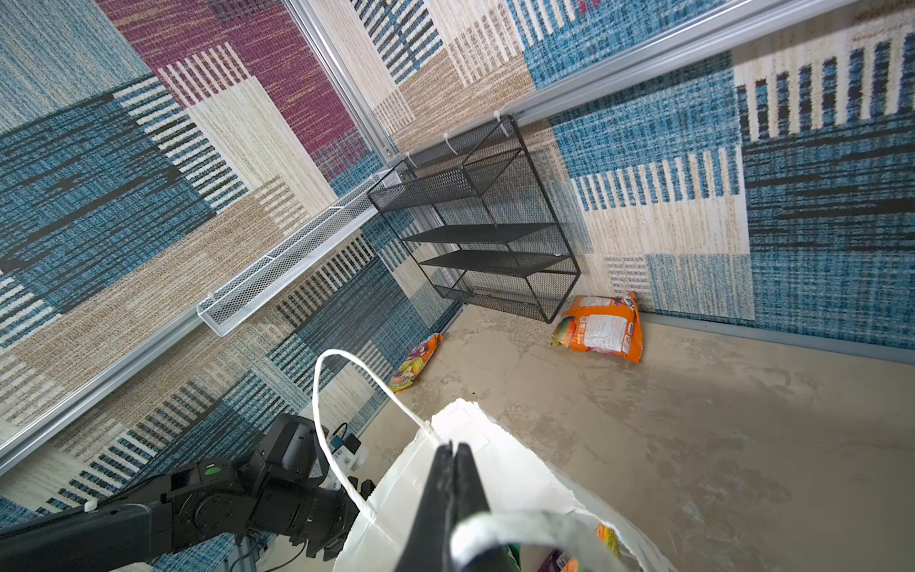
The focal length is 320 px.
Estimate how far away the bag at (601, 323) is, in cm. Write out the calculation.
True size ≈ 9.6 cm
Opposite edges: (595, 351), (607, 297)
Size in the image = sqrt((607 - 595)^2 + (351 - 297)^2) = 55 px
Distance from the camera = focal length * true size / size in the image = 320 * 9.6 / 55 = 55.9 cm
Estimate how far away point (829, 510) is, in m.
0.300
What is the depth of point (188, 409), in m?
0.603
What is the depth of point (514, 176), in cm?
58.5
